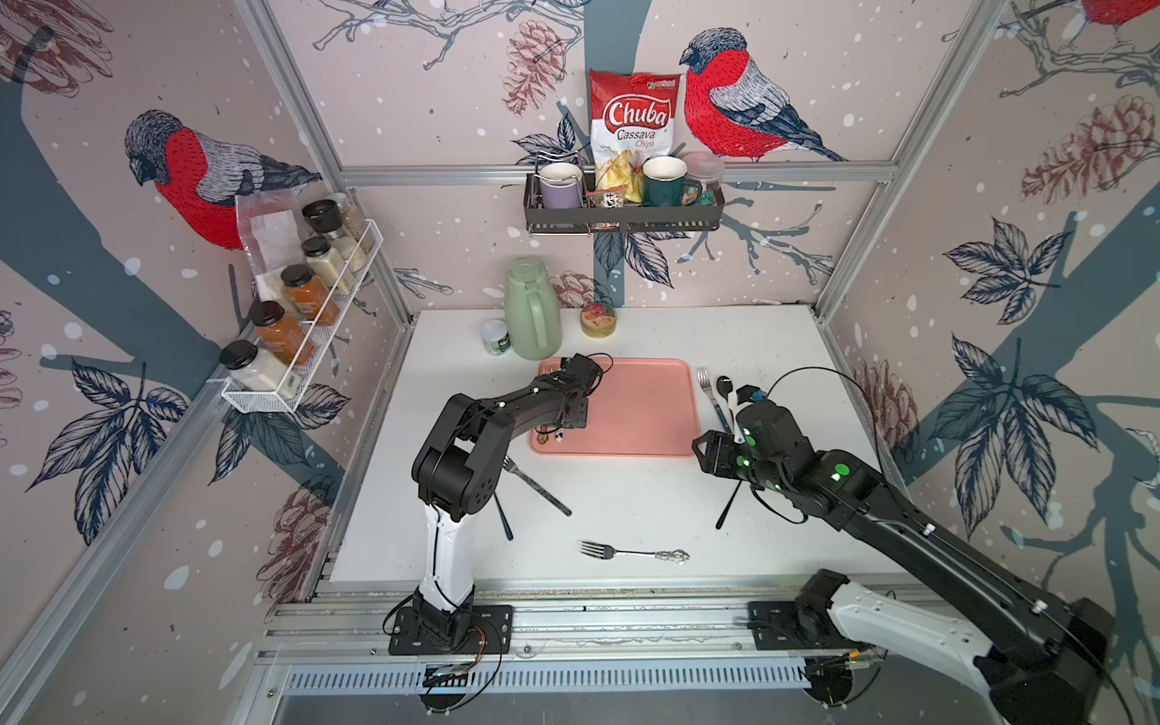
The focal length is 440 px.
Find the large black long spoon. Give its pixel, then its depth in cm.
(719, 522), 86.3 cm
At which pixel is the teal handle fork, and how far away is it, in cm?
(702, 374), 108.0 cm
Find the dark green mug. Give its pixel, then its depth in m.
(666, 184), 0.827 m
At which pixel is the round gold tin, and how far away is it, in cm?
(597, 319), 117.2 cm
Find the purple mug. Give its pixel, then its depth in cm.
(559, 183), 80.2 cm
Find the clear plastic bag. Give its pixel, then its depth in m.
(271, 222), 0.708 m
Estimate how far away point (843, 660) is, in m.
0.715
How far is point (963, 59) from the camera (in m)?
0.775
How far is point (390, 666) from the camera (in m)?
0.715
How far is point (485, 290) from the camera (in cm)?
122.1
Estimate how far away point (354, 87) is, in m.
0.821
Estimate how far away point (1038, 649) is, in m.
0.393
